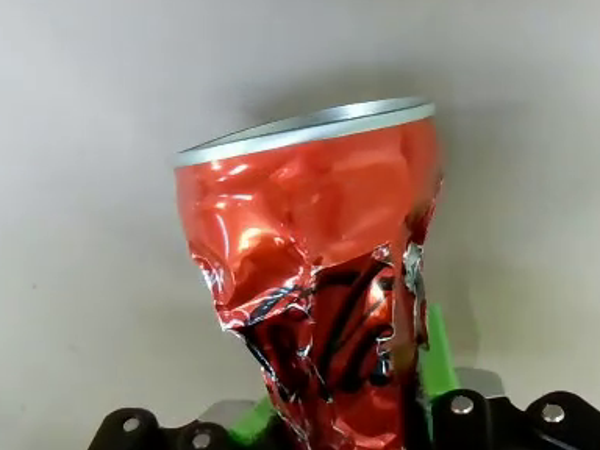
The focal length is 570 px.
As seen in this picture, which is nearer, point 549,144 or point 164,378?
point 549,144

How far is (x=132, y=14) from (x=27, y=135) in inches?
2.00

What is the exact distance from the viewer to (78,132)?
0.159m

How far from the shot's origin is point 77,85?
156 millimetres

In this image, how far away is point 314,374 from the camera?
113 mm

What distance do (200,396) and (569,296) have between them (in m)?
0.119

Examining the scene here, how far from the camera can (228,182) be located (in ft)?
0.345

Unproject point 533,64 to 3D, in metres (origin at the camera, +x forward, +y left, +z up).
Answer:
(0.138, -0.062, 0.043)

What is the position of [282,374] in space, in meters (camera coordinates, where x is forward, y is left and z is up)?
(0.113, 0.004, -0.030)

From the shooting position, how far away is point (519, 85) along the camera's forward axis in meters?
0.140

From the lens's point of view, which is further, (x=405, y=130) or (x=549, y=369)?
(x=549, y=369)

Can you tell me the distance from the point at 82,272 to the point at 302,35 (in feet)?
0.327

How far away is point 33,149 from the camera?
0.534ft

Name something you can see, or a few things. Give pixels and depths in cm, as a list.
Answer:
- crumpled red can (310,238): 10.6 cm

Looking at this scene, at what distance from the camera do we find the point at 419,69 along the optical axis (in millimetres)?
142

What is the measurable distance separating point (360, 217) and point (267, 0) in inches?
2.84

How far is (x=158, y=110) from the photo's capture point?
6.08 inches

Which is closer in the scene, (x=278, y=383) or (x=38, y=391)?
(x=278, y=383)
